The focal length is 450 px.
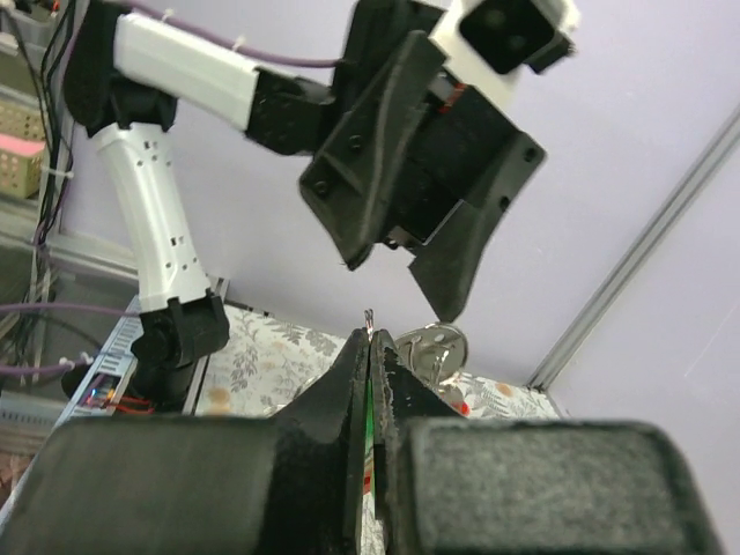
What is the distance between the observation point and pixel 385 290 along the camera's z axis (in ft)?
2.900

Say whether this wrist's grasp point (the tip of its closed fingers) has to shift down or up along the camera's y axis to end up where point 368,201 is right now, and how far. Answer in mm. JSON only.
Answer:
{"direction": "up", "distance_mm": 52}

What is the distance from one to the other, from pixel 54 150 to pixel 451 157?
674mm

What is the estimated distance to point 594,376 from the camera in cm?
92.4

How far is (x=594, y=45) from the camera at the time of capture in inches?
27.76

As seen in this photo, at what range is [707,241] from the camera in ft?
2.571

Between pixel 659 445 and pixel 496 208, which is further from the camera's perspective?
pixel 496 208

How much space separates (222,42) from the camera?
14.82 inches

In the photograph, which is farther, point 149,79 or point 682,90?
point 682,90

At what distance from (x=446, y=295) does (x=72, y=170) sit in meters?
0.727

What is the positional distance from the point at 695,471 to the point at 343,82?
775mm

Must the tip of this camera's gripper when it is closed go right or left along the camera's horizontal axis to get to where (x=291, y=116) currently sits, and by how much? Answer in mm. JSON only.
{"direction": "left", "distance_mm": 59}

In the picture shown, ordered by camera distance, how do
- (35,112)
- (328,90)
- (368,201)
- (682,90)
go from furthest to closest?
(35,112), (682,90), (328,90), (368,201)

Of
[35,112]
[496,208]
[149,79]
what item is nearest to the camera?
[496,208]

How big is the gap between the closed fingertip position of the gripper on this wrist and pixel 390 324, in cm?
77.8

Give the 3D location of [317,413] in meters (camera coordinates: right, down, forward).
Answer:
(-0.010, 0.023, 0.081)

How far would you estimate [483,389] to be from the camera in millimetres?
900

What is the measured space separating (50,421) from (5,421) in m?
0.043

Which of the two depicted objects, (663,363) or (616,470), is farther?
(663,363)

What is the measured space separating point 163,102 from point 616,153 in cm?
73.5

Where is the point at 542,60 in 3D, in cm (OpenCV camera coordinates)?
(9.0, -11.8, 23.9)

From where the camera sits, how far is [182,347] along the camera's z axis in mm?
474

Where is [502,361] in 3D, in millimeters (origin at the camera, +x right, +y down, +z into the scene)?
(288, 177, 1017)

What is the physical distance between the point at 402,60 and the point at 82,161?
2.232 ft

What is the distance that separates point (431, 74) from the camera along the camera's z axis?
219mm

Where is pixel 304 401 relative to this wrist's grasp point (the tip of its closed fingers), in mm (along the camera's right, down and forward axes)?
(-13, 4, -62)

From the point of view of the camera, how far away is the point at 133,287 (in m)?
0.745
